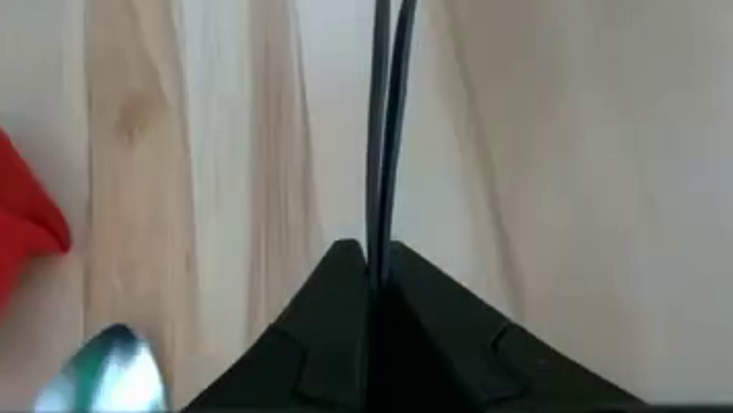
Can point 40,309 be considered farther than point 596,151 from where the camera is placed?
Yes

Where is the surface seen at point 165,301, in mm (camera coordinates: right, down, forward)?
(-67, 31, 220)

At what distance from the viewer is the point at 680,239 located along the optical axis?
19.5cm

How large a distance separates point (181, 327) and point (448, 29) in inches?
5.19

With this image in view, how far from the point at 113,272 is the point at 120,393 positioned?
0.04 metres

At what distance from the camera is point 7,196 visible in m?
0.20

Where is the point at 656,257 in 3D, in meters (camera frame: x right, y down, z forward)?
(0.081, 0.014, 0.196)

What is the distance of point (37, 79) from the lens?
250 millimetres

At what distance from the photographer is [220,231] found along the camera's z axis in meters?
0.22

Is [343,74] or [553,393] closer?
[553,393]

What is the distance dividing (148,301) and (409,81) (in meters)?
0.11

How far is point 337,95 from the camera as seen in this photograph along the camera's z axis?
0.737 feet

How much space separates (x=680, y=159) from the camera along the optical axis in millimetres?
200

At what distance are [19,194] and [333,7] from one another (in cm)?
12.2

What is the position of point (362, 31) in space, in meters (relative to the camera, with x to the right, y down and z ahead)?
(-0.002, -0.060, 0.228)

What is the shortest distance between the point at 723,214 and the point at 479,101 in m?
0.08

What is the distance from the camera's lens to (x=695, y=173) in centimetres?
19.9

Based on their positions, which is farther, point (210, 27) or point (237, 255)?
point (210, 27)

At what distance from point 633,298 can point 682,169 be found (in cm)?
4.1

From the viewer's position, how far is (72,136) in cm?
24.1

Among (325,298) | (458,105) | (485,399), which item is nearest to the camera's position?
(485,399)

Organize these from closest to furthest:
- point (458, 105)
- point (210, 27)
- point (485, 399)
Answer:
point (485, 399) < point (458, 105) < point (210, 27)

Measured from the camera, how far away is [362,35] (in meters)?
0.23
